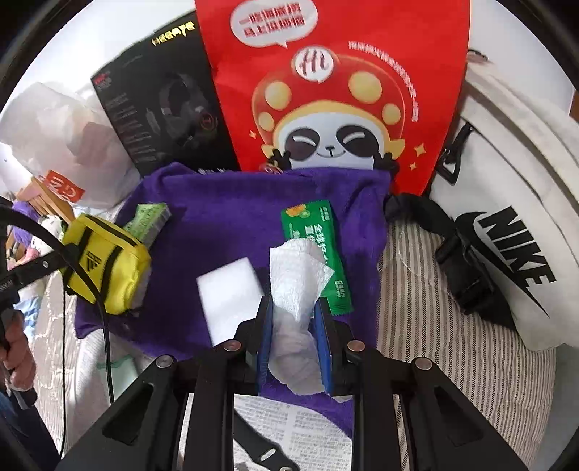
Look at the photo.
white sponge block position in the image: (232,290)
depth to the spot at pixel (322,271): 12 cm
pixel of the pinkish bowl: No pinkish bowl in this image
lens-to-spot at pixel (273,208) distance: 25 cm
